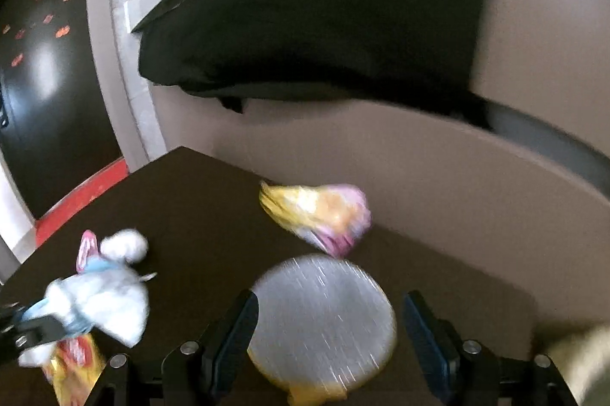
1. Is the width of the yellow-pink wrapper at [318, 214] above 3cm?
yes
2. I'd like the real length of the yellow-pink wrapper at [318, 214], please. Measure in centimeters.
9.6cm.
3. Checking: how far is the black cushion at [331, 43] from my camera right now? Measure in centimeters.
Around 17.3cm.
4. depth of the beige sofa at [460, 201]
Measure in centimeters.
That's 20.5cm.
